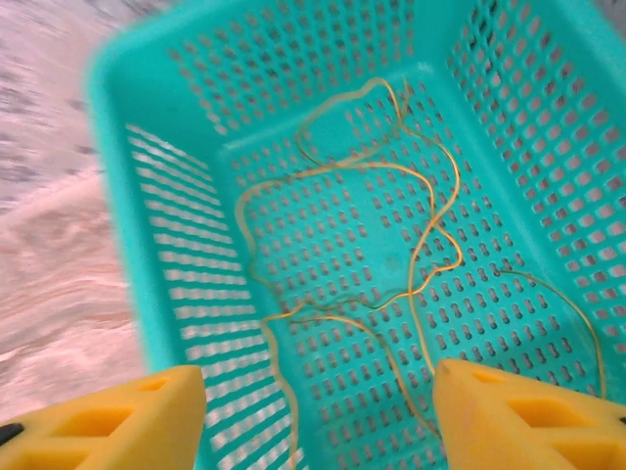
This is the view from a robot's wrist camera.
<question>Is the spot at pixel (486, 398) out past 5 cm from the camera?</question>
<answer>yes</answer>
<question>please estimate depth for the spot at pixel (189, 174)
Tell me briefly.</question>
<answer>The spot at pixel (189, 174) sits 26.5 cm from the camera.</answer>
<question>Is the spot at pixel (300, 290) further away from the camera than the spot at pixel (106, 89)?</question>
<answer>yes</answer>
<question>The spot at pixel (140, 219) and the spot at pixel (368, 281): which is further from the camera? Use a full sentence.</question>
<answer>Given the spot at pixel (140, 219) and the spot at pixel (368, 281), the farther one from the lens is the spot at pixel (368, 281).</answer>
